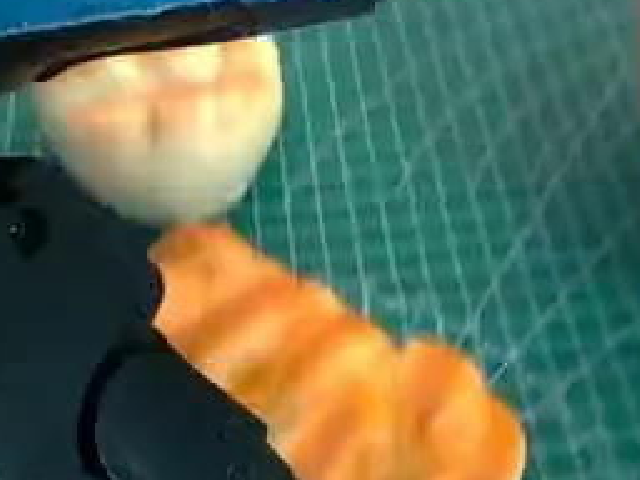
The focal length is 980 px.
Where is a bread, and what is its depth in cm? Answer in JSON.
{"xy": [163, 133], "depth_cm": 26.0}
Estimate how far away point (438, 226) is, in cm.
30.5
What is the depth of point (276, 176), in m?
0.312
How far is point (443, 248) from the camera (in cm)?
29.9
